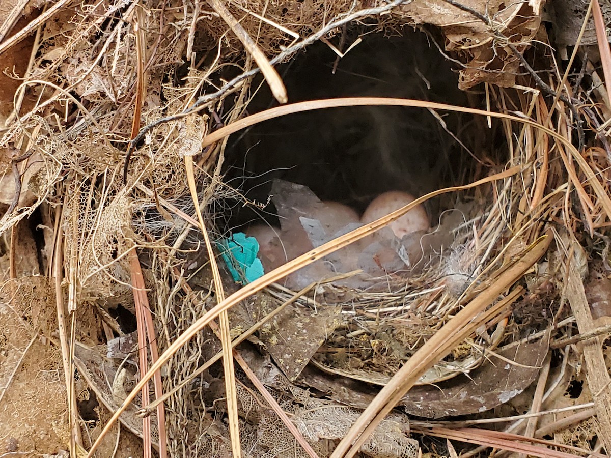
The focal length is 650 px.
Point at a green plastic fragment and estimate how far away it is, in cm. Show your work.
Location: (241, 257)
Endpoints: (231, 235), (252, 281)
Size in the image = √((252 - 231)² + (281 - 235)²) = 51 px
Actual size ≈ 1.0 cm
Depth = focal length × actual size / size in the image = 650 × 1.0 / 51 = 12.7 cm
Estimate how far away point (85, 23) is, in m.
0.104
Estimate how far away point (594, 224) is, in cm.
10.5
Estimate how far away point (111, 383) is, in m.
0.103
